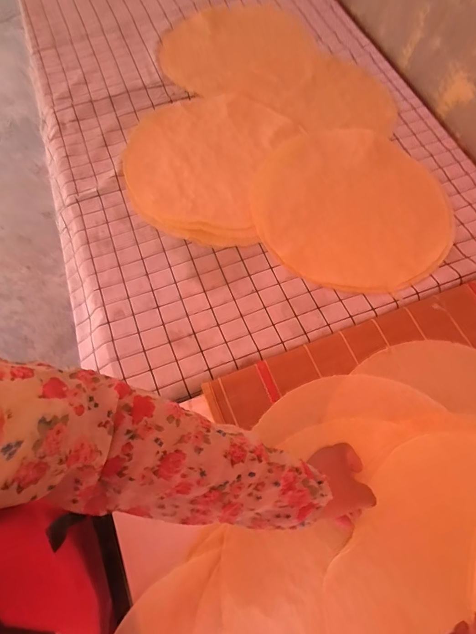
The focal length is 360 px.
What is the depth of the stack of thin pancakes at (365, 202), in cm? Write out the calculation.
Opposite edges: (250, 208), (452, 209)
True size ≈ 37.4 cm
Size in pixels = √((452 - 250)² + (209 - 208)²) = 202 px
Distance = focal length · true size / size in pixels = 360 · 37.4 / 202 = 66.7 cm
